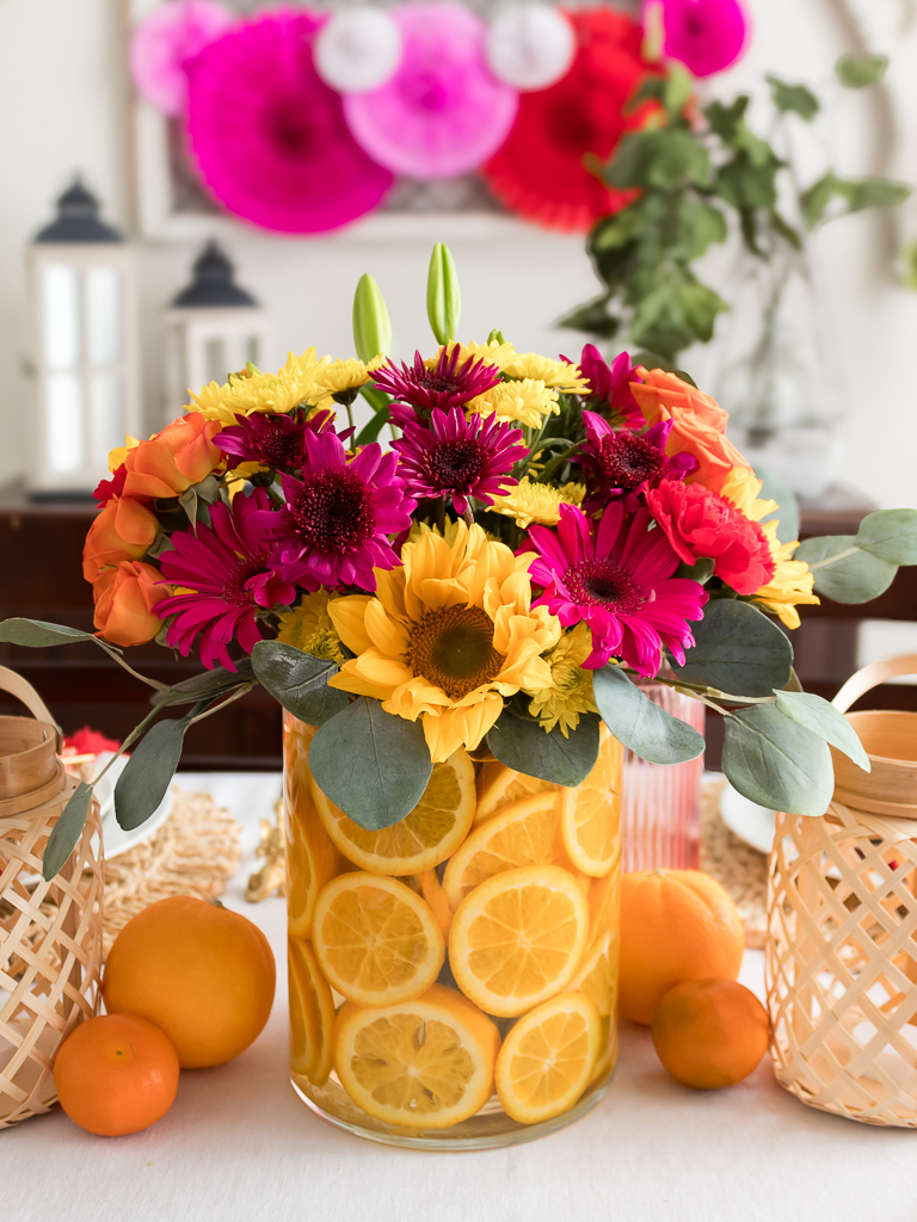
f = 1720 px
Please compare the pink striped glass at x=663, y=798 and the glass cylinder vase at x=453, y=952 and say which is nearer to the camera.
Looks like the glass cylinder vase.
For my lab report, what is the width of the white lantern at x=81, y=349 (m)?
It's about 0.115 metres across.
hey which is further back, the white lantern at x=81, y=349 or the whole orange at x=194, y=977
The white lantern sits farther back.
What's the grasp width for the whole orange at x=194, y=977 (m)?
Around 0.082 metres, I'd say.
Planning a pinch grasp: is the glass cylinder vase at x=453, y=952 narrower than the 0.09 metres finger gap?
no
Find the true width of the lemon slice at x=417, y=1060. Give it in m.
Around 0.072 metres across.
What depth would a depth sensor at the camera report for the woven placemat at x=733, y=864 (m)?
About 1.077 metres.
